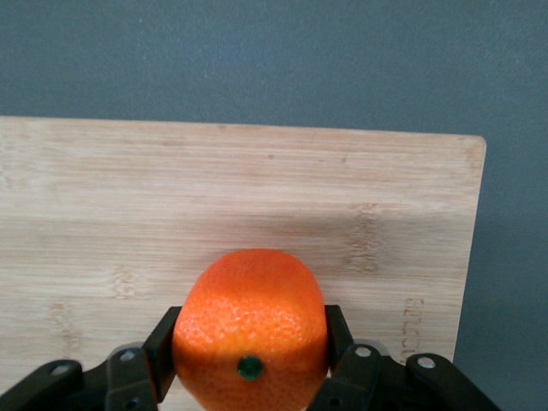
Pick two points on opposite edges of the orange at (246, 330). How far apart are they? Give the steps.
True span ≈ 5.7 cm
Opposite edges: (175, 330), (326, 330)
Span in the image = 326 - 175 = 151 px
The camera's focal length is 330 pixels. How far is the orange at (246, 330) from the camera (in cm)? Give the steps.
Depth = focal length · true span / span in the image = 330 · 5.7 / 151 = 12.5 cm
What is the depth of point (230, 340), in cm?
11.5
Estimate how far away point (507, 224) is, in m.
0.178
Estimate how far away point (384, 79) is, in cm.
16.4
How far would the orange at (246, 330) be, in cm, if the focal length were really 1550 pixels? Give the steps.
Depth = focal length · true span / span in the image = 1550 · 5.7 / 151 = 58.5 cm
